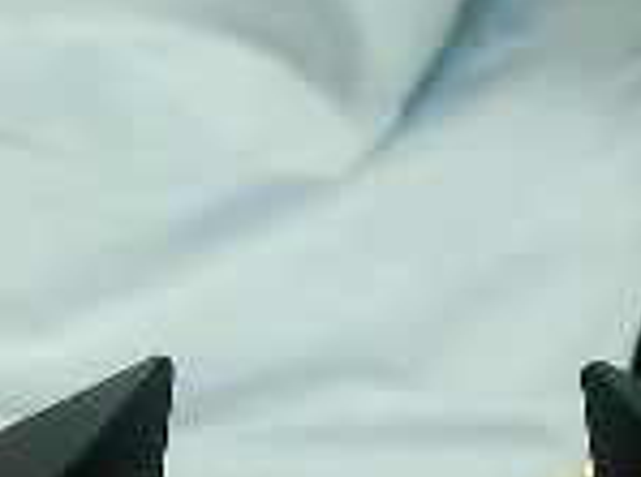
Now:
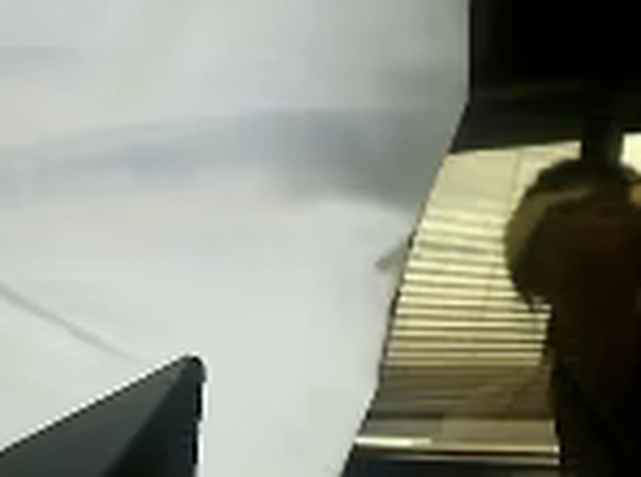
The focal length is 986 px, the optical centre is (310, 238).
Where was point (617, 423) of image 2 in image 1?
on the gripper
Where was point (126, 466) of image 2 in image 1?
on the gripper
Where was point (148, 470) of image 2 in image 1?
on the gripper
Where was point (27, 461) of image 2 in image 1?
on the gripper
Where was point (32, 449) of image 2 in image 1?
on the gripper
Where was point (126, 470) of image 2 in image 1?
on the gripper
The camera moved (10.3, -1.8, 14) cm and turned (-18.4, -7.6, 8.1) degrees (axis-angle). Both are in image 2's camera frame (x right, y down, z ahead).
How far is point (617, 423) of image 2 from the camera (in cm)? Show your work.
Same point in image 1: it moves with the camera, so can't triangulate
Estimated depth ≈ 14.7 cm
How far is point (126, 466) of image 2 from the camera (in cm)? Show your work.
Same point in image 1: it moves with the camera, so can't triangulate
Estimated depth ≈ 14.1 cm
